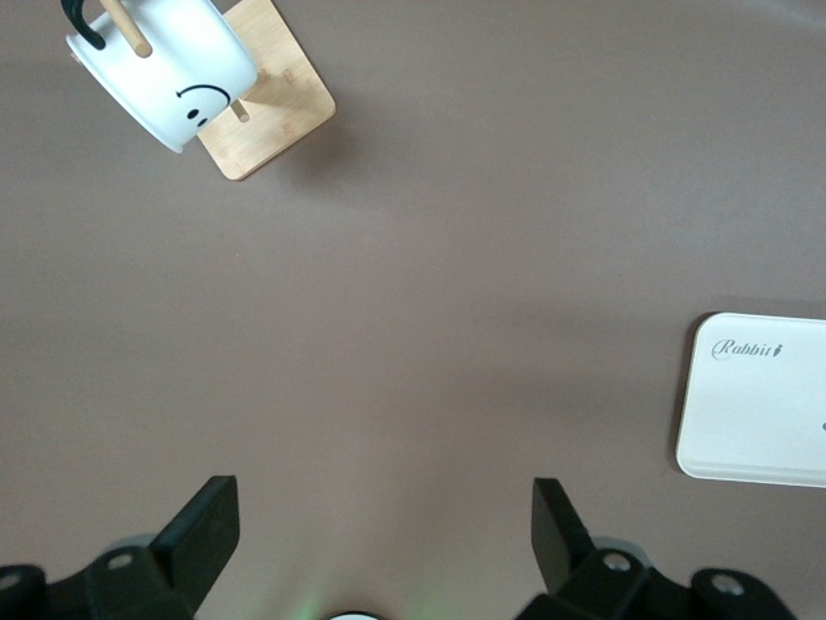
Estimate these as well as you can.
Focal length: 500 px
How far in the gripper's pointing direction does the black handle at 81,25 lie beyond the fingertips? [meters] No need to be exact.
0.16 meters
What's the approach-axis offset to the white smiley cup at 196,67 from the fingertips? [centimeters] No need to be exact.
19 centimeters
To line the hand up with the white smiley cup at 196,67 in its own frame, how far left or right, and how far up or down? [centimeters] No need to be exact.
left 14 centimeters, then up 21 centimeters
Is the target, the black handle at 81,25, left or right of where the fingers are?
left
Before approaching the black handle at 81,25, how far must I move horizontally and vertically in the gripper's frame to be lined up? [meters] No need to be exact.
left 0.19 meters, then up 0.22 meters
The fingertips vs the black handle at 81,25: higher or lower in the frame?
lower
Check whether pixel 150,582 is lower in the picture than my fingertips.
yes
